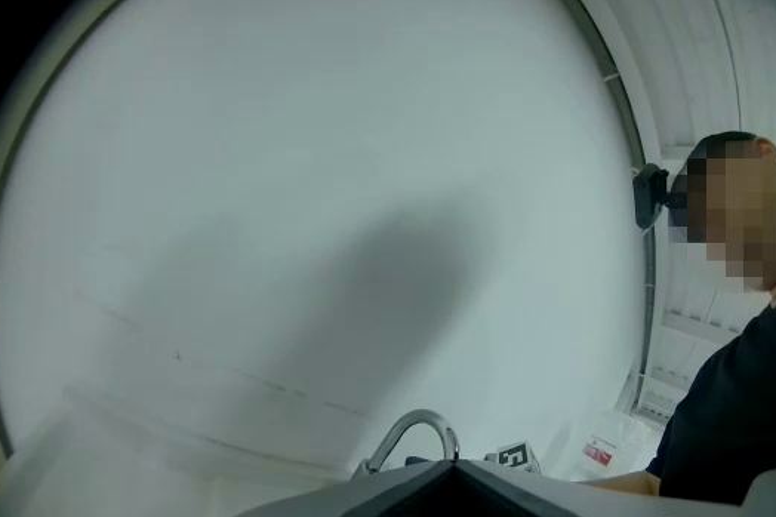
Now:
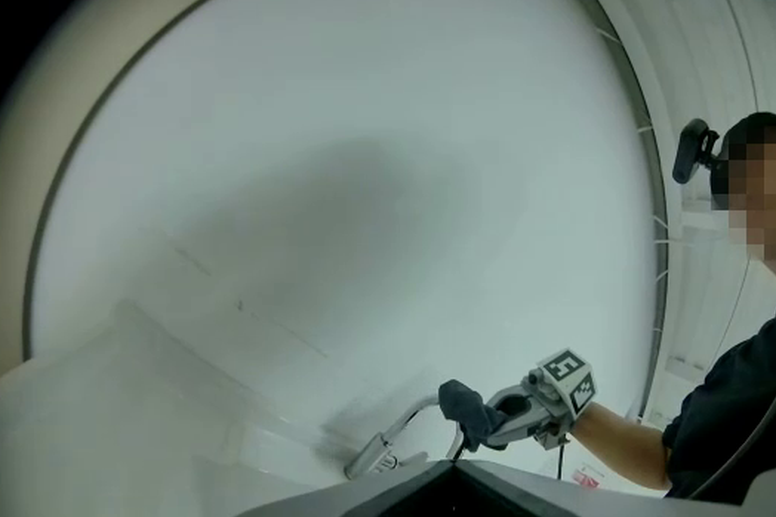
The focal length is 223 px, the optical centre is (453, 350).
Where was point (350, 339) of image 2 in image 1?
[306, 367]
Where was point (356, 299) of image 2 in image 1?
[301, 321]
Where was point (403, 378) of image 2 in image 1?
[379, 395]
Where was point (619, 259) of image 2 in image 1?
[606, 219]
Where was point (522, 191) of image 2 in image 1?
[483, 154]
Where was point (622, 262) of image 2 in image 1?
[609, 221]
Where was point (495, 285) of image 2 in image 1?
[468, 269]
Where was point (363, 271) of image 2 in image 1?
[302, 286]
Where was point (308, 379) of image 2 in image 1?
[273, 419]
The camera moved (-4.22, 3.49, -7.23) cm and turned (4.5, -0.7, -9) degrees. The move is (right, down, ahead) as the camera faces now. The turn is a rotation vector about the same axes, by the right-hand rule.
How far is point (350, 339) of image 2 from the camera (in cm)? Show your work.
Same point in image 1: (306, 367)
Lens distortion: too large to triangulate
Depth by eye ≈ 39.3 cm
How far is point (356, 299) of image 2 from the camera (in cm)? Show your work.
Same point in image 1: (301, 321)
Lens distortion: too large to triangulate
Depth by eye ≈ 37.3 cm
